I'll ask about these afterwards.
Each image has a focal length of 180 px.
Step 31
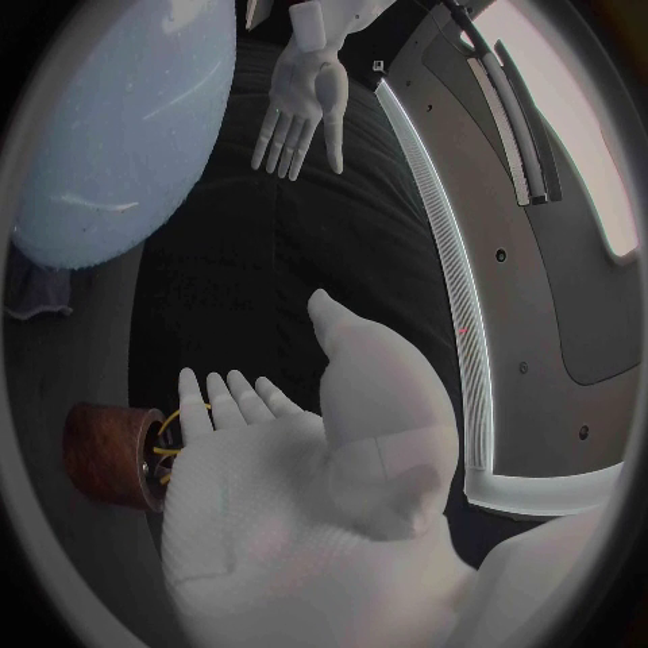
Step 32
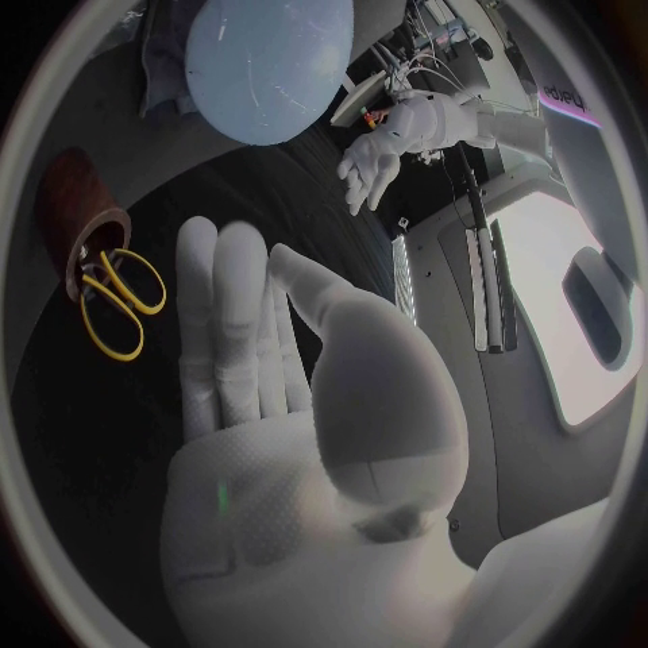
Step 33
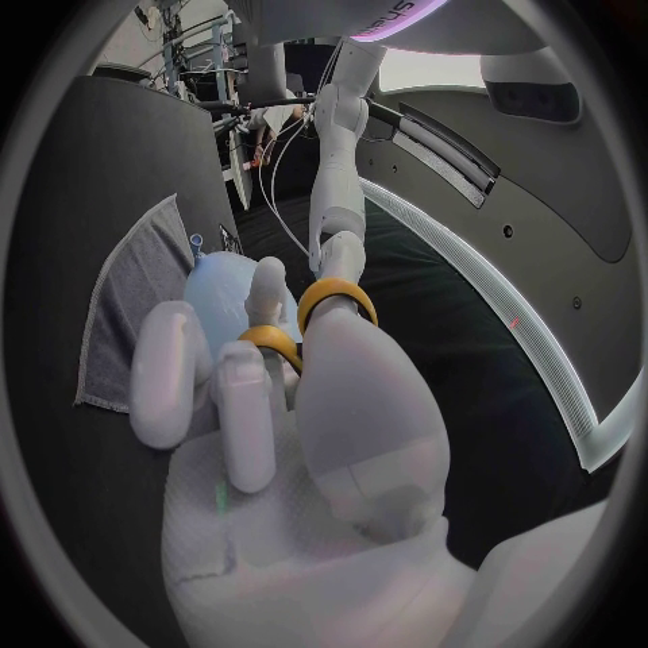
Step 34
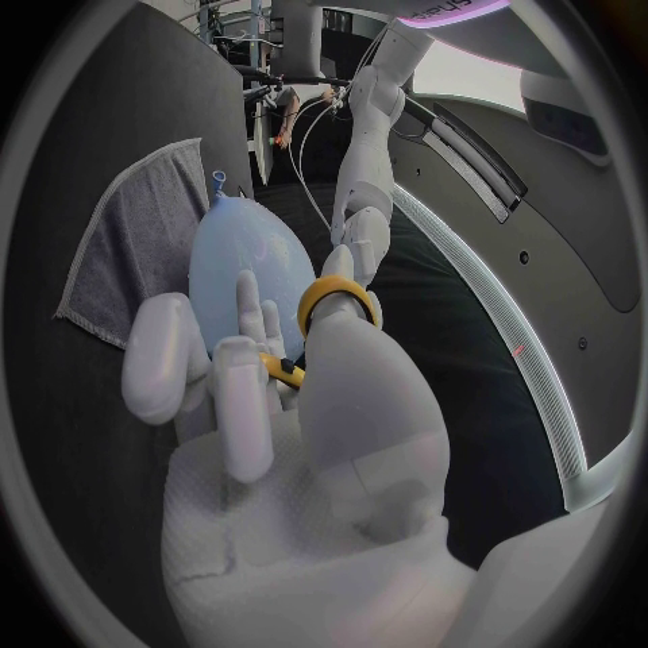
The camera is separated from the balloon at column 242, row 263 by 0.161 metres.
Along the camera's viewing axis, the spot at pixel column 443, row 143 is 0.413 metres out.
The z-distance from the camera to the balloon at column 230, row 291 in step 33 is 0.182 metres.
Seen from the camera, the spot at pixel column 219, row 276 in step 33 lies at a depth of 0.182 metres.
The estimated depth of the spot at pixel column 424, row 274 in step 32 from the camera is 1.978 metres.
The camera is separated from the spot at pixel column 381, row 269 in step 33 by 1.374 metres.
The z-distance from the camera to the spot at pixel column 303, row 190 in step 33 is 2.558 metres.
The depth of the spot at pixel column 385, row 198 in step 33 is 2.020 metres.
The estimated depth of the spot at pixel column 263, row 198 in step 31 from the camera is 0.670 metres.
